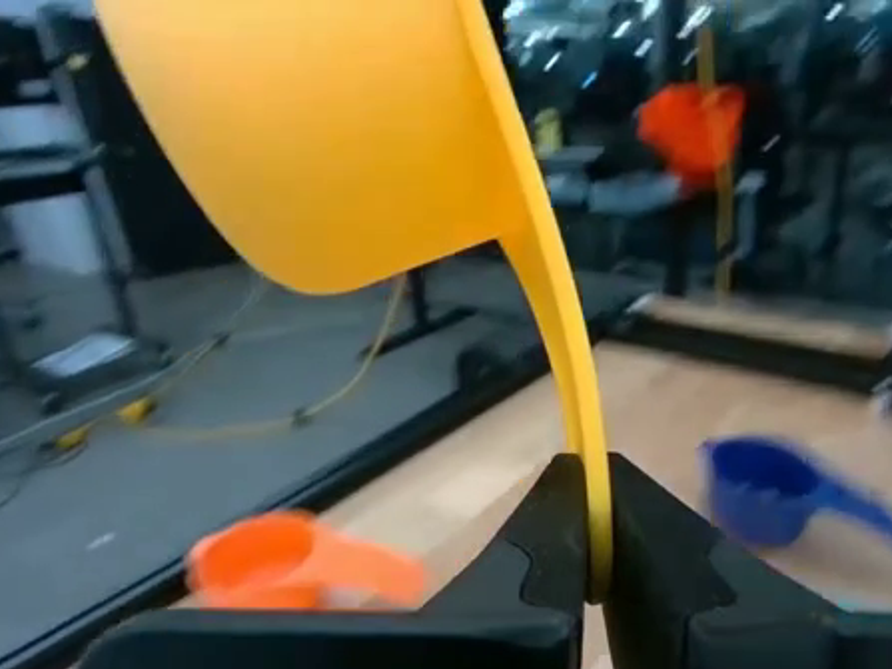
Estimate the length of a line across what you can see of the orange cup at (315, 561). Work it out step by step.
Real size ≈ 13.3 cm
Endpoints: (188, 561), (412, 561)
Size in the image = 412 - 188 = 224 px
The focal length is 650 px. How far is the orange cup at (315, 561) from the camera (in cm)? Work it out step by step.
Distance from the camera = focal length × real size / size in the image = 650 × 13.3 / 224 = 38.6 cm
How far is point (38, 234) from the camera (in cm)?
366.6
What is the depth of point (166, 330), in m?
3.677
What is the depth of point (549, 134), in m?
2.432
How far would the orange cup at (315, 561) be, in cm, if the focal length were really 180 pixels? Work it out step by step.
Distance from the camera = focal length × real size / size in the image = 180 × 13.3 / 224 = 10.7 cm
